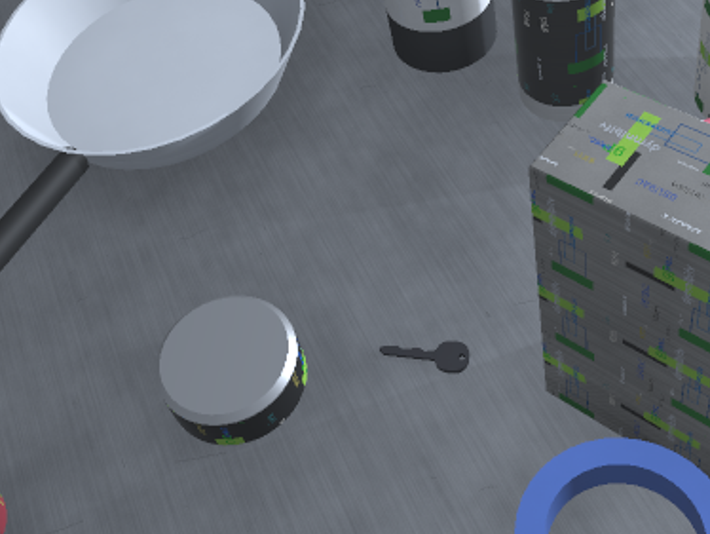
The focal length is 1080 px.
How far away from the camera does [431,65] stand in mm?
763

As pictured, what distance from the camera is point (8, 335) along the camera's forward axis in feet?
2.304

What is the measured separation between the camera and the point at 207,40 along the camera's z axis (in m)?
0.824

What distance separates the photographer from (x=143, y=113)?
2.598 ft

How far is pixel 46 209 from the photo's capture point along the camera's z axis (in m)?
0.701

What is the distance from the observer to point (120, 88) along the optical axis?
812mm

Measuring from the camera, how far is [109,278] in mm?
714

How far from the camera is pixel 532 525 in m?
0.548

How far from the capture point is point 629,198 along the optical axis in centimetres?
43.5
